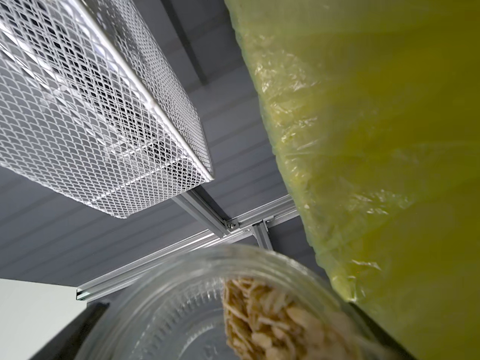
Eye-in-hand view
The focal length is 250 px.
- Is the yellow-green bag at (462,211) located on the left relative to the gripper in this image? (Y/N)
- N
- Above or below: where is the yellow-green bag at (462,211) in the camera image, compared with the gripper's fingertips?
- Above.
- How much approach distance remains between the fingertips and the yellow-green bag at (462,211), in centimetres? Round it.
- Approx. 5 centimetres.
